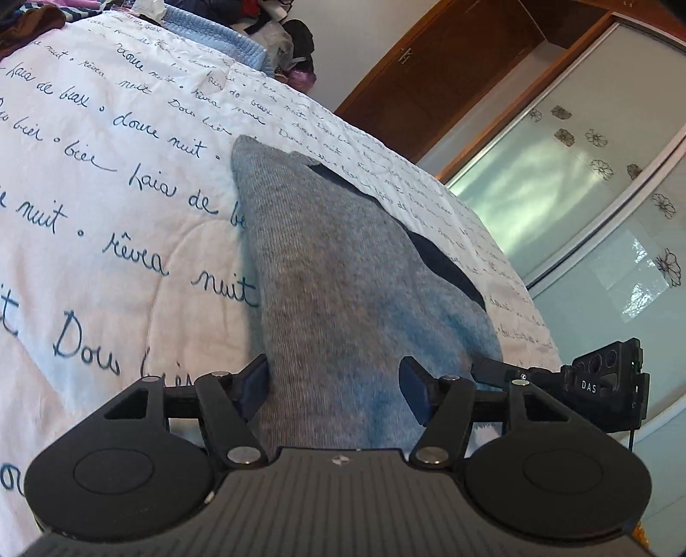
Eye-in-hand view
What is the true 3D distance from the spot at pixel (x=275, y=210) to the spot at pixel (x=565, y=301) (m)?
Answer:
1.167 m
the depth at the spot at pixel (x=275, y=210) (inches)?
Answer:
8.0 in
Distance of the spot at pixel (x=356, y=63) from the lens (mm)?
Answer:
1988 mm
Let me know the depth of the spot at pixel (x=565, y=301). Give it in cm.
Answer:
96.4 cm
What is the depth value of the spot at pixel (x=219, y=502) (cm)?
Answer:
4.5 cm
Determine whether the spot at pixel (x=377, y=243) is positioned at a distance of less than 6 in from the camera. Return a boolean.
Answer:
false
